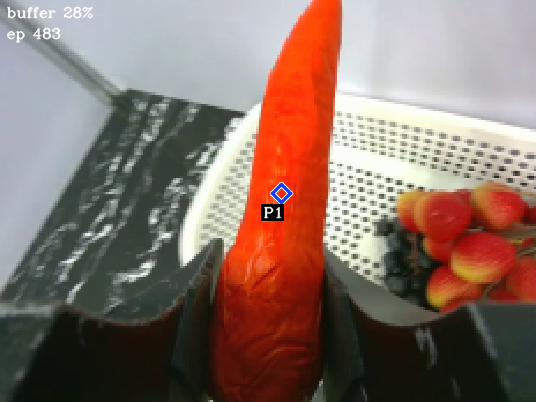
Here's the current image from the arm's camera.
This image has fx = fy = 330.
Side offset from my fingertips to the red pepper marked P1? right: 5 millimetres
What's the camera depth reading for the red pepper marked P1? about 104 millimetres
